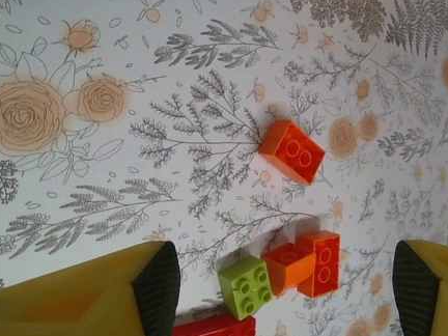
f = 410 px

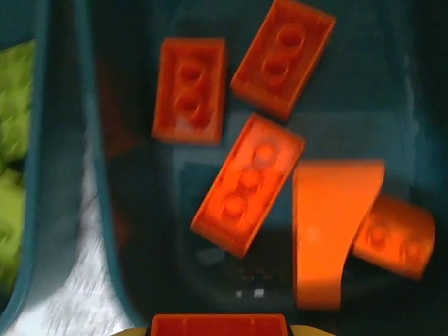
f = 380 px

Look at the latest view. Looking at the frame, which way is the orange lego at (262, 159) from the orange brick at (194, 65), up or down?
Down.

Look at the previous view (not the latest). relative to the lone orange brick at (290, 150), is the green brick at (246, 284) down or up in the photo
Down.

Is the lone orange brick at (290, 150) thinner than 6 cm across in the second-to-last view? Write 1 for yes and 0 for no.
1

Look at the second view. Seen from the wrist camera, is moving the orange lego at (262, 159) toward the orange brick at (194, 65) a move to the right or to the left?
Left.

